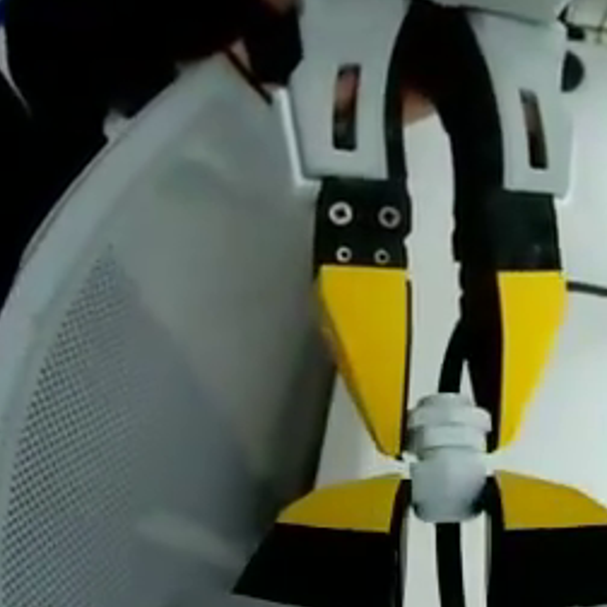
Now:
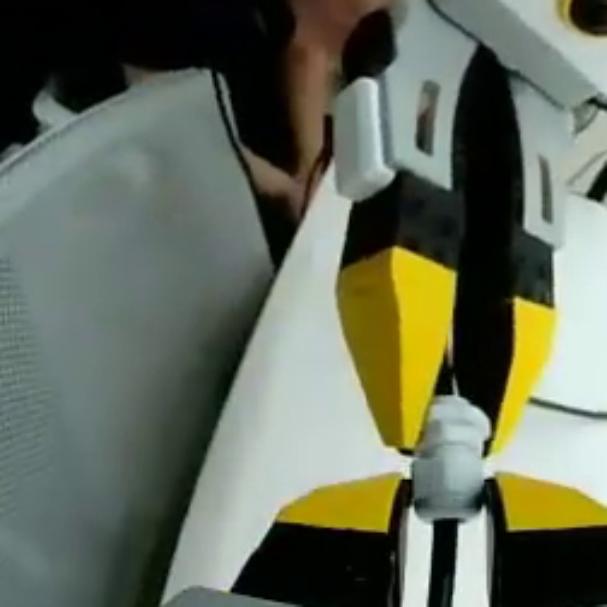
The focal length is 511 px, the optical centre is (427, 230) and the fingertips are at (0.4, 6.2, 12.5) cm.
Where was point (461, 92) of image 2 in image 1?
[393, 60]
